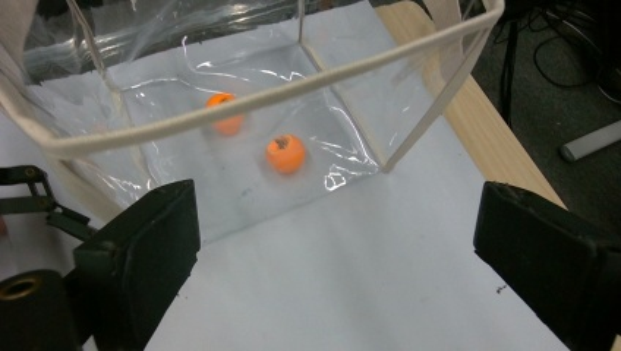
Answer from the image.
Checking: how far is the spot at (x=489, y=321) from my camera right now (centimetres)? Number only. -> 31.8
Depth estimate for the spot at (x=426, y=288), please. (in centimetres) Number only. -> 32.2
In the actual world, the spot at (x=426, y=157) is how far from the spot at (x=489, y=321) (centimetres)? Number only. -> 18.4
